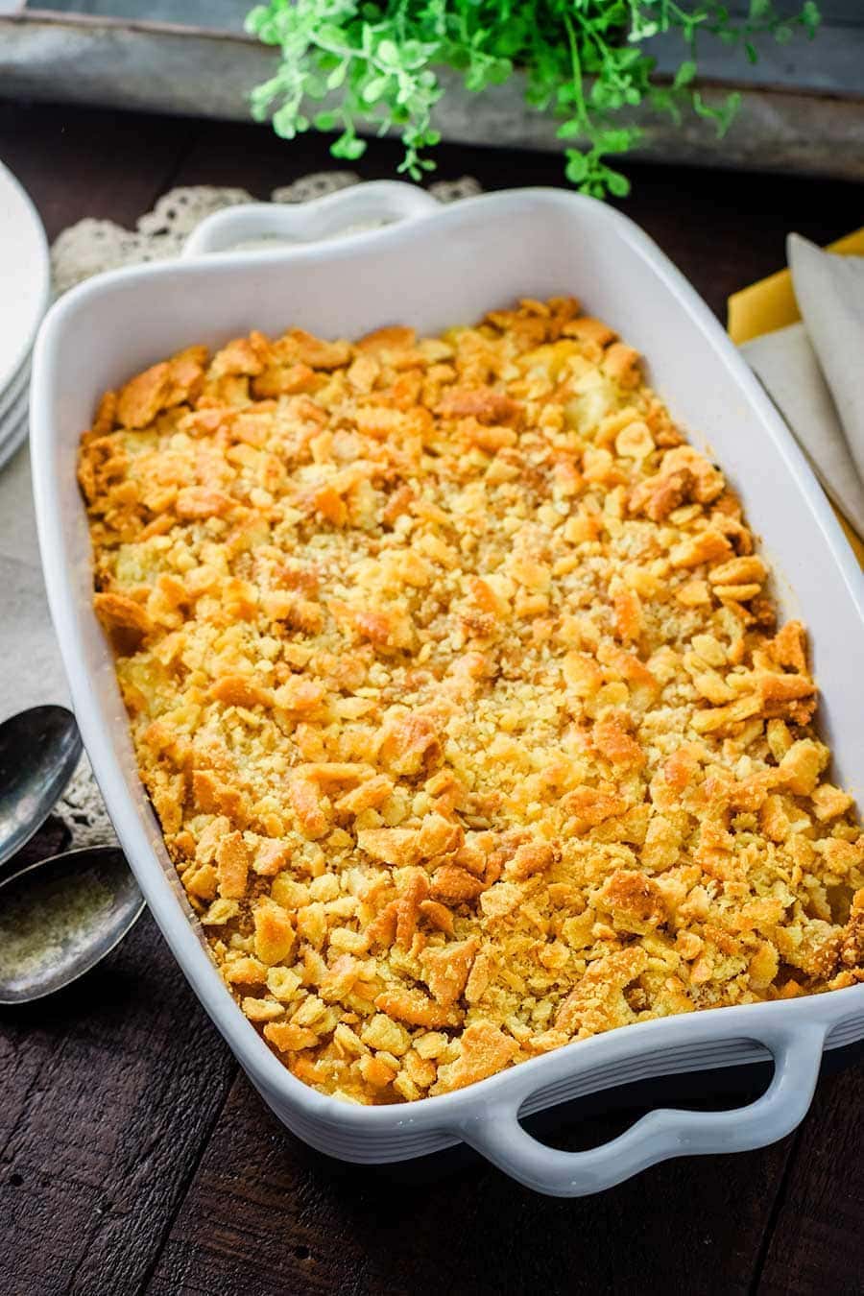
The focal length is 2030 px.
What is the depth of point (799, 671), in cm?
76.9
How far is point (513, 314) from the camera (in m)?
0.875
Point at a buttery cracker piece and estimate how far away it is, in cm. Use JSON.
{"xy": [477, 1056], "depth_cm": 67.6}
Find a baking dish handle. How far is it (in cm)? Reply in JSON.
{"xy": [659, 1126], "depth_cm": 64.0}
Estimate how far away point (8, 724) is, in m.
0.788
